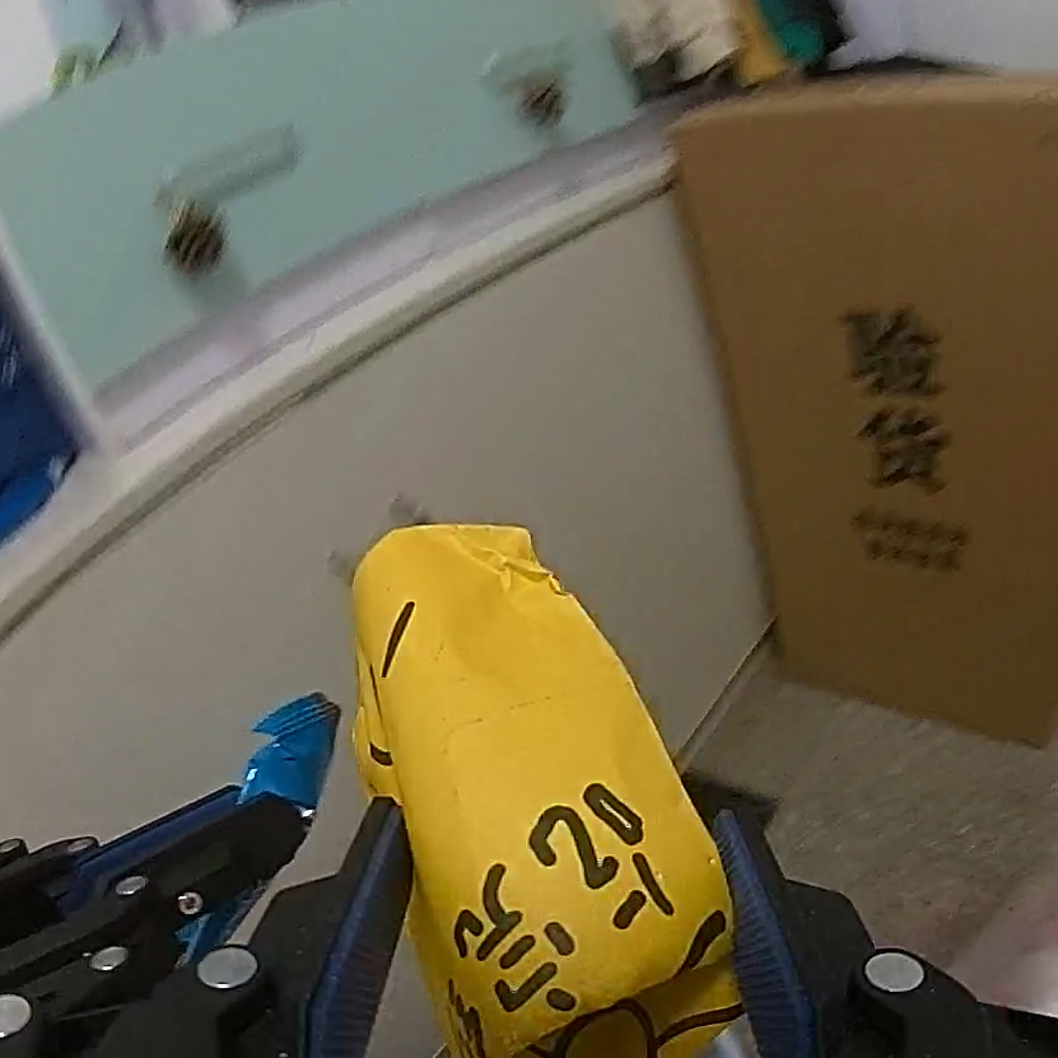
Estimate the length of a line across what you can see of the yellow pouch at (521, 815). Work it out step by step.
Physical size ≈ 3.8 cm
Edges: (412, 851), (674, 767)
Size in the image = √((674 - 412)² + (851 - 767)²) = 275 px
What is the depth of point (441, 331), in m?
0.606
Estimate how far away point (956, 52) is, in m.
0.921
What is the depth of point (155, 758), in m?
0.497
